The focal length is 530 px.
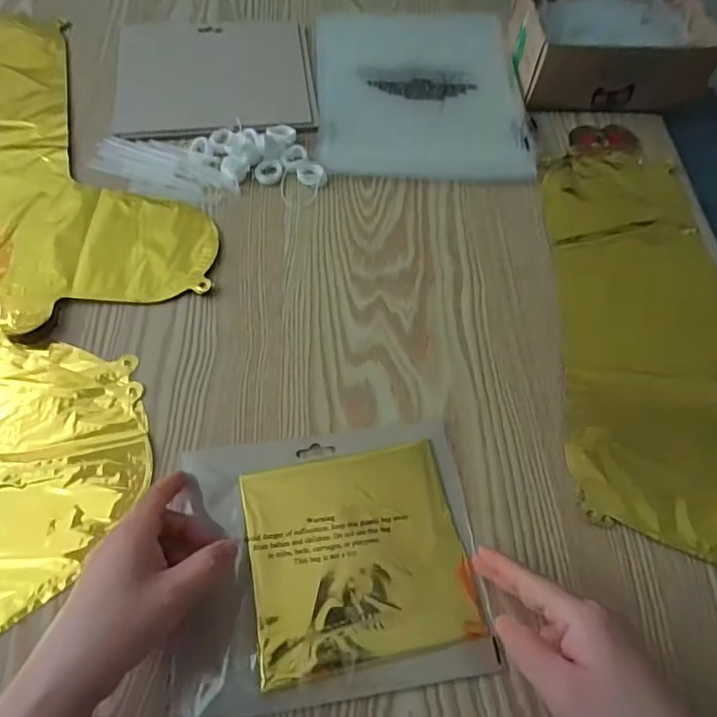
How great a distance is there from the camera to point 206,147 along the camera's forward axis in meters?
0.507

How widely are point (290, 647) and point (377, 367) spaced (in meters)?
0.202

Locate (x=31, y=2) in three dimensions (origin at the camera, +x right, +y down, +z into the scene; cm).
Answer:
(-38.0, -41.4, 60.7)

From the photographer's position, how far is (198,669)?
0.320 m

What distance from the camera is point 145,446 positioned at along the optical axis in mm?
376

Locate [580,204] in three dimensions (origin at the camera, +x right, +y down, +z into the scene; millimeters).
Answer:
(214, -149, 508)

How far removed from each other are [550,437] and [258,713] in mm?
267

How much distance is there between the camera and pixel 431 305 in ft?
1.467

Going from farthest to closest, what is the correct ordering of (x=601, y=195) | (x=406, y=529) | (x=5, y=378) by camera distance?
(x=601, y=195) > (x=5, y=378) > (x=406, y=529)

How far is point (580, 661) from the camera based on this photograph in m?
0.268

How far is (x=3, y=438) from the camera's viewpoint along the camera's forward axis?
372 mm

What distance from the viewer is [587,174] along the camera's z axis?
0.522 meters

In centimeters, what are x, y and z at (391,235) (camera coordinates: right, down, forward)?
(3.0, -11.2, 48.0)

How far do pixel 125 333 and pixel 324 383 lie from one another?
0.544 ft

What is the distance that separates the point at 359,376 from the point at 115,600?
22.2 centimetres

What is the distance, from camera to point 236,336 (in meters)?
0.423

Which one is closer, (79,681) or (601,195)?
(79,681)

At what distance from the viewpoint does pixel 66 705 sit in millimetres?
243

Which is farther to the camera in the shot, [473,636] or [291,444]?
[291,444]

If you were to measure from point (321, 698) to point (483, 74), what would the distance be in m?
0.594

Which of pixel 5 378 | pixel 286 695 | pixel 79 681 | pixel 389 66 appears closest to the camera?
pixel 79 681

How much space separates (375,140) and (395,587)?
41.3 cm

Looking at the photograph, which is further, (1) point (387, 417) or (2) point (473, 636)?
(1) point (387, 417)
